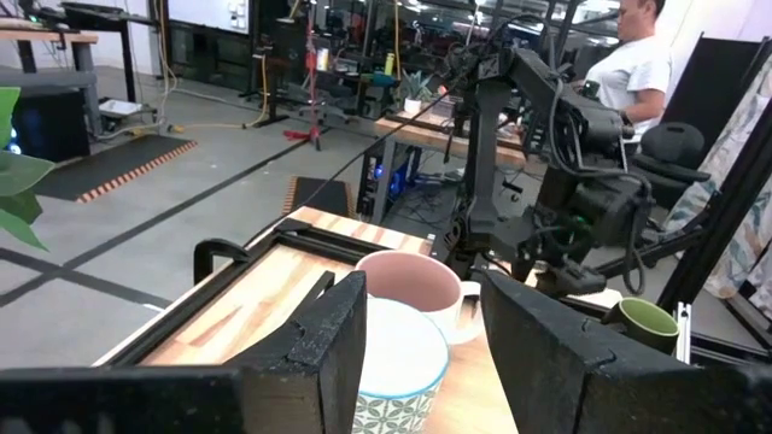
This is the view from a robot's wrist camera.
Input: What is the fingertip distance to the white mug at (411, 279)?
Output: ~10.1 in.
